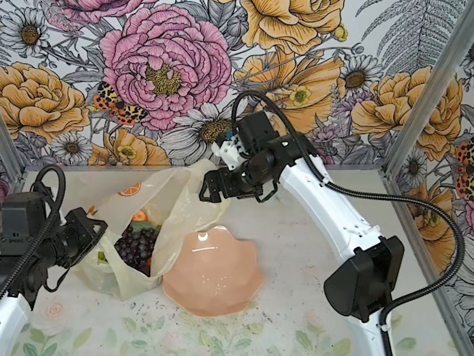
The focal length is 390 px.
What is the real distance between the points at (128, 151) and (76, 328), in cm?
57.3
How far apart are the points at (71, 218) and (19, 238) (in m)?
0.12
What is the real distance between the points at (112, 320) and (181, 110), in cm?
59.9
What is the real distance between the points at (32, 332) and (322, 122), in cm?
96.3
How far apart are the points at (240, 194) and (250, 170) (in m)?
0.07
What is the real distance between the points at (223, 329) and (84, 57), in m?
0.76
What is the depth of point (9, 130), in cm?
117.6
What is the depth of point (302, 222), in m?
1.11
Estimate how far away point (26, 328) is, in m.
0.90
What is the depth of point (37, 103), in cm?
111.0
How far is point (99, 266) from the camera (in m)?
0.78
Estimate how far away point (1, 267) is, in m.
0.53
